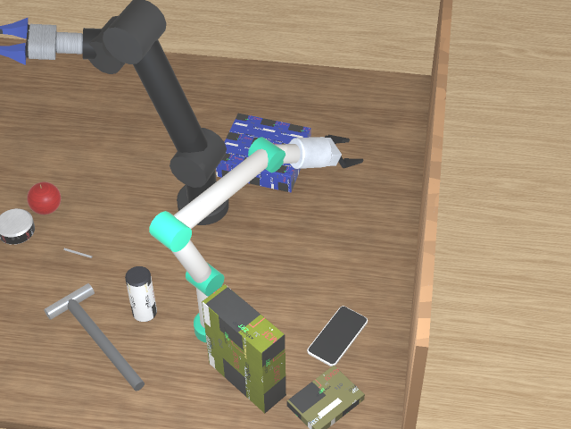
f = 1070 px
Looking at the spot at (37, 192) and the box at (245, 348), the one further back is the spot at (37, 192).
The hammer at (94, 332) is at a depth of 2.3 metres.
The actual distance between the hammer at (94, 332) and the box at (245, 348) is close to 0.4 metres.
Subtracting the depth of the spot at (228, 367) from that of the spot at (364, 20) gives 2.1 metres.
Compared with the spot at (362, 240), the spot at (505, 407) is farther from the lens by 0.6 metres.
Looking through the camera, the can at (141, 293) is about 2.2 metres away.
